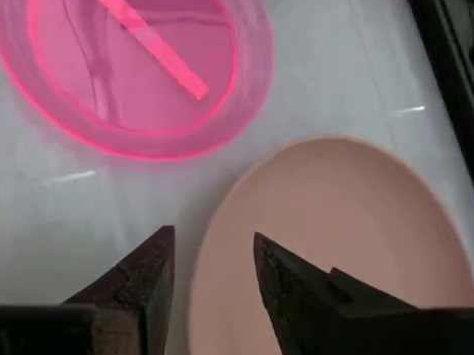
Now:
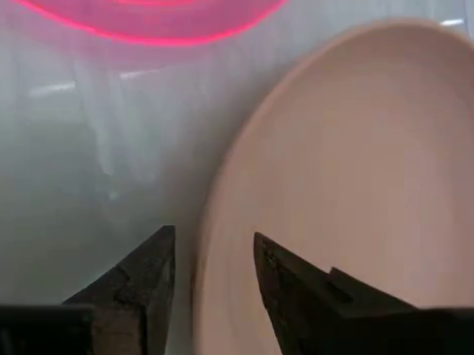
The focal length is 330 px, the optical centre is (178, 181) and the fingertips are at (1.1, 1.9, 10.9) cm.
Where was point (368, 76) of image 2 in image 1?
[309, 169]
